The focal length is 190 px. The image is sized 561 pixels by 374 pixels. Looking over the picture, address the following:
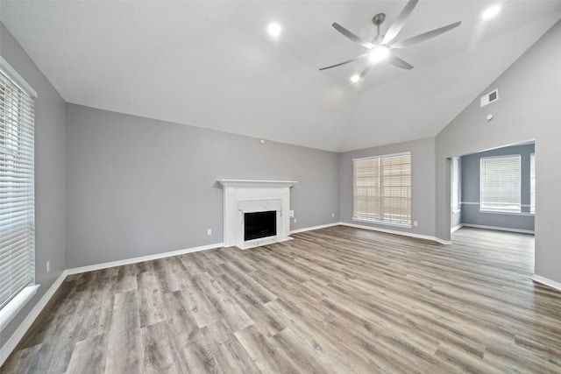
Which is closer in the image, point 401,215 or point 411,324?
point 411,324

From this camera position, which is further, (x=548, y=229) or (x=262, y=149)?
(x=262, y=149)

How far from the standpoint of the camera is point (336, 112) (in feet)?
16.3

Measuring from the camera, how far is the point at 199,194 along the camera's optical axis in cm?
411

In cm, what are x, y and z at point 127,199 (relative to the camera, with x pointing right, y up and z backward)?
(-273, -22, -340)

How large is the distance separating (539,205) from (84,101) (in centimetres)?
697

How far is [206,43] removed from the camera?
273 centimetres

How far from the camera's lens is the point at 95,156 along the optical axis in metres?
3.16

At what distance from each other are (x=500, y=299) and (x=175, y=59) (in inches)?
208

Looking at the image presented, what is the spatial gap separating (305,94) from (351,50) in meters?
1.23

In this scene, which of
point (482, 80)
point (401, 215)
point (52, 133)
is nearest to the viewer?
point (52, 133)

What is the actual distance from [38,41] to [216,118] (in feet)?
7.93

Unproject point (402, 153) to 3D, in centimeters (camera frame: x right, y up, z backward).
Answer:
(346, 94, -539)

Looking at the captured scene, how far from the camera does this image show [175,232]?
3.83 metres

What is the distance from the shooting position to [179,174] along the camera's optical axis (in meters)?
3.89

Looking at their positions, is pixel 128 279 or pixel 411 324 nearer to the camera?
pixel 411 324

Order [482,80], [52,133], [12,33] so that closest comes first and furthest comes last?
[12,33]
[52,133]
[482,80]

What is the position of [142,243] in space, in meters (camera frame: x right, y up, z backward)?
(-2.54, -1.05, -3.50)

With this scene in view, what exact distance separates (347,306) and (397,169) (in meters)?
4.74

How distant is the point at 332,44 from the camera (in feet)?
9.60

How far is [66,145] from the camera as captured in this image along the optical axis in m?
2.96

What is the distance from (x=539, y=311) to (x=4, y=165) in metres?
5.41

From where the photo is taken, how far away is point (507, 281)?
8.84ft
